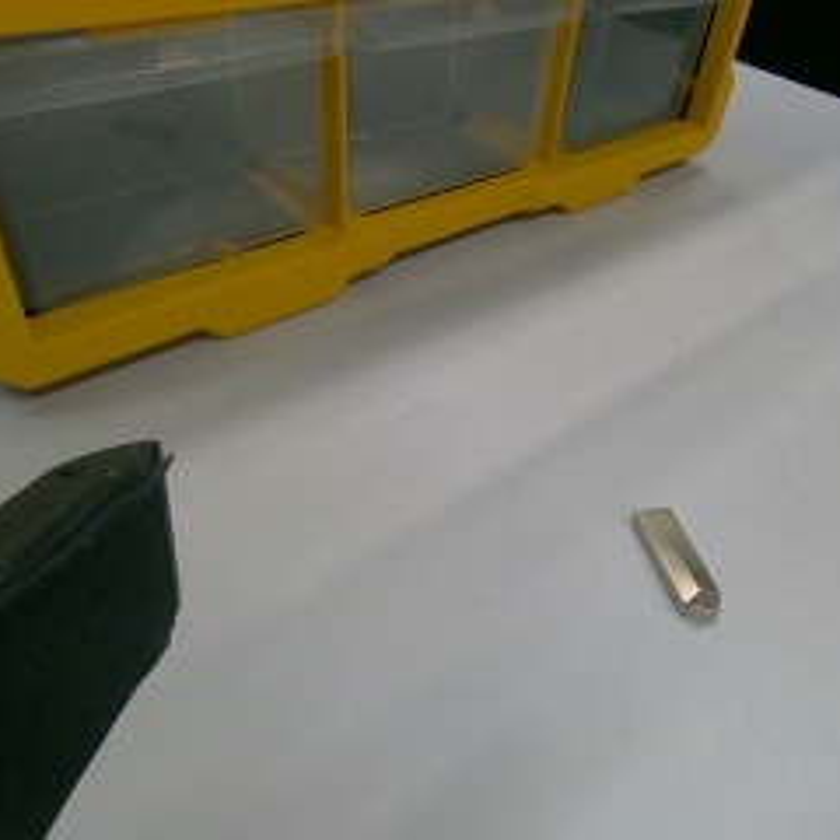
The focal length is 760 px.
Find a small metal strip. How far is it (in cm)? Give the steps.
Location: (687, 582)
Edge pixels: (647, 511), (710, 620)
Size in the image = √((710 − 647)² + (620 − 511)²) = 126 px
True size ≈ 3.7 cm
Depth = focal length × true size ÷ size in the image = 760 × 3.7 ÷ 126 = 22.3 cm
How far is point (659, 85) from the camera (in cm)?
40.2
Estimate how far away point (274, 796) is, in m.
0.163
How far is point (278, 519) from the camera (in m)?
0.220
